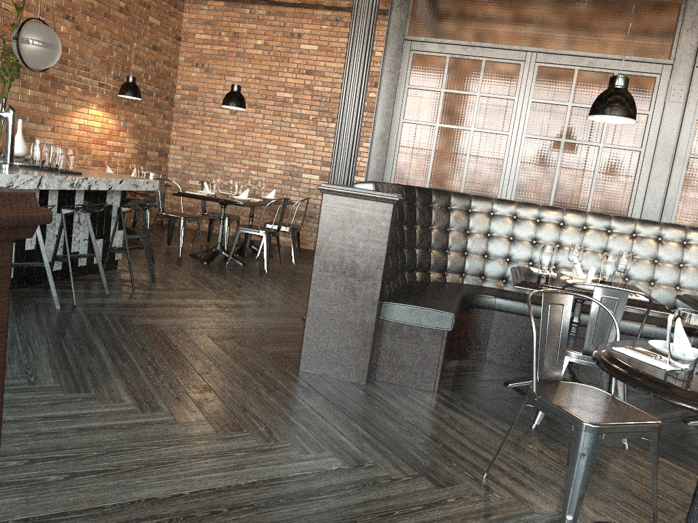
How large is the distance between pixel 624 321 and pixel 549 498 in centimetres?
204

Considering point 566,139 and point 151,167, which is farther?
point 151,167

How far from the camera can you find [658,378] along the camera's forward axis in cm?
182

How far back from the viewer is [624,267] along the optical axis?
3660mm

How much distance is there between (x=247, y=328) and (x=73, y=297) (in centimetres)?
129

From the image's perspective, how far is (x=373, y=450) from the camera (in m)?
2.77

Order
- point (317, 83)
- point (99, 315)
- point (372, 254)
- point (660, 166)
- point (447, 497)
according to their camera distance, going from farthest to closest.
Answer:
point (317, 83) > point (660, 166) > point (99, 315) > point (372, 254) > point (447, 497)

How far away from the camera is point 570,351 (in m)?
3.28

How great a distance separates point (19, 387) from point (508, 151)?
161 inches

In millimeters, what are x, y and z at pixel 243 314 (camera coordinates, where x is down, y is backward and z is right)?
(424, -4857, -852)

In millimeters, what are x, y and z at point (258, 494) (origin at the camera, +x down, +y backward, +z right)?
(877, -2270, -339)

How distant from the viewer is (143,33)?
845cm

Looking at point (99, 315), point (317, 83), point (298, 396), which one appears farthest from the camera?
point (317, 83)

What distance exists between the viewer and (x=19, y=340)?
3.54 meters

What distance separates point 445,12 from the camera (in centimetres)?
526

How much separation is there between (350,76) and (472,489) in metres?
3.22

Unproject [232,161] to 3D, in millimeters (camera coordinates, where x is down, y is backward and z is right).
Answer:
(-1555, -9413, -1810)

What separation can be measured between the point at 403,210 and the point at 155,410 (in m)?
2.33

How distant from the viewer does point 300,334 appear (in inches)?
178

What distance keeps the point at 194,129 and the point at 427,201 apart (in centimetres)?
594

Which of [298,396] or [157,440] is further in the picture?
[298,396]

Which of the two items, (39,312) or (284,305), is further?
(284,305)

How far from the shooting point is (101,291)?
495 cm
